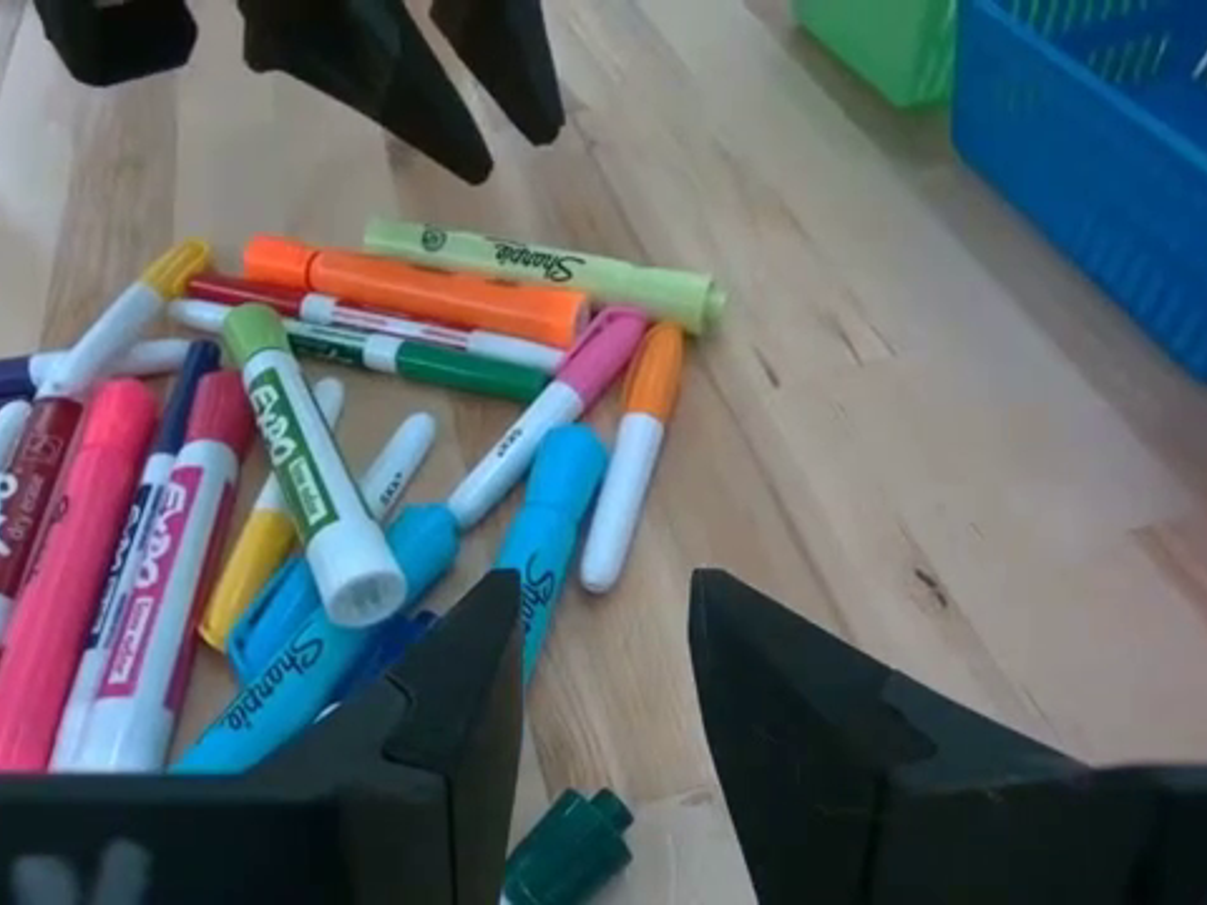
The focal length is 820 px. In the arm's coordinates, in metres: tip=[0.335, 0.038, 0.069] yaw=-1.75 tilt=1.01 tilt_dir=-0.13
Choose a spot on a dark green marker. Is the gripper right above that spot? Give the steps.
Dark green marker: pixel (577, 843)
Where the gripper would land: (612, 781)
Gap right in the picture ≈ -0.007 m
Gap up in the picture ≈ -0.016 m
Picture right, in the arm's axes = (cos(yaw), sin(yaw)) = (cos(-1.75), sin(-1.75)) = (-0.178, -0.984)
Picture up, in the arm's axes = (-sin(yaw), cos(yaw)) = (0.984, -0.178)
Move = gap right × picture right + gap up × picture up = -0.007 × (-0.178, -0.984) + (-0.016) × (0.984, -0.178) = (-0.014, 0.010) m
Goal = tip + move = (0.335, 0.038) + (-0.014, 0.010) = (0.321, 0.048) m
Length of the move = √((-0.014)² + 0.010²) = 0.017 m
Lined up (within 0.02 m)? 0.017 < 0.02, so yes
